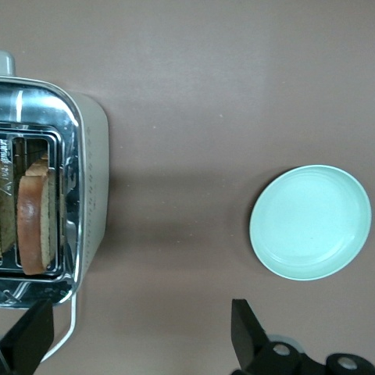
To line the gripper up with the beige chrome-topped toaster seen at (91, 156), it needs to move 72 mm left.
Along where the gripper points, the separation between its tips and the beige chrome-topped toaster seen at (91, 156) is 189 mm.
